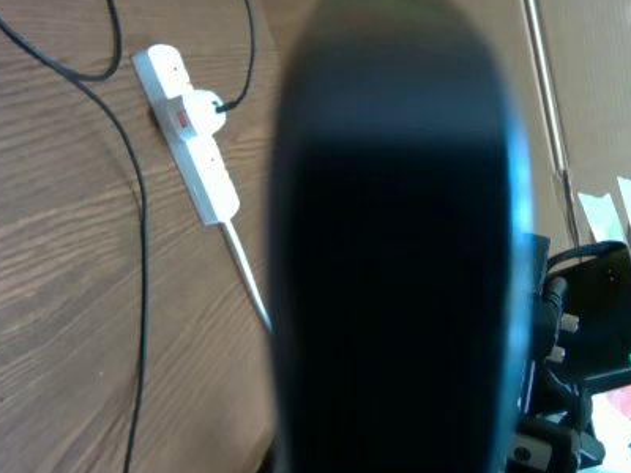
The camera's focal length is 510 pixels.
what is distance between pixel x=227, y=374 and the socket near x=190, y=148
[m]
0.264 metres

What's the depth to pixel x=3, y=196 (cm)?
41.9 centimetres

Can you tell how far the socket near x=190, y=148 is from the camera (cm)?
60.2 centimetres

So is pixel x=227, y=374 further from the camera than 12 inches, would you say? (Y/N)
Y

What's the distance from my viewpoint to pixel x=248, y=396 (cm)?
64.3 centimetres

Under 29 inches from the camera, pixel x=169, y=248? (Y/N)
Y

